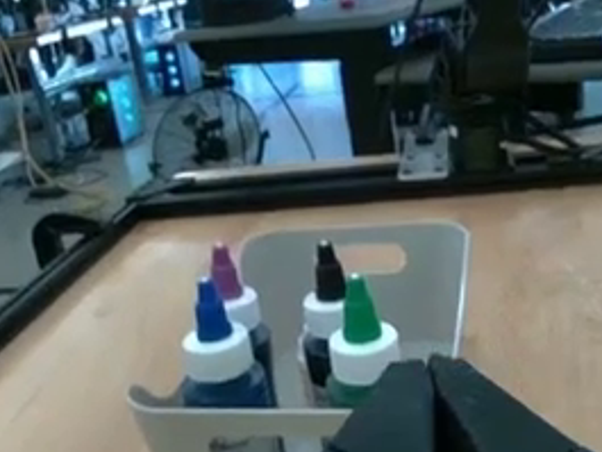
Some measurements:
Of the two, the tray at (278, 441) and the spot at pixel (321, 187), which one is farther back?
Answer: The spot at pixel (321, 187)
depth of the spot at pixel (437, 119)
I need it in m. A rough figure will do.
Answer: 0.80 metres
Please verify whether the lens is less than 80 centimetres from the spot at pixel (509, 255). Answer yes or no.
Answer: Yes
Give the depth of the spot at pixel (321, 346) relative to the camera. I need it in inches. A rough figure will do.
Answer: 12 inches
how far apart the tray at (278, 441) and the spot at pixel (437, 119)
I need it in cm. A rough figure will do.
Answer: 57 centimetres
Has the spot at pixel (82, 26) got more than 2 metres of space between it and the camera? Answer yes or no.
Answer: Yes
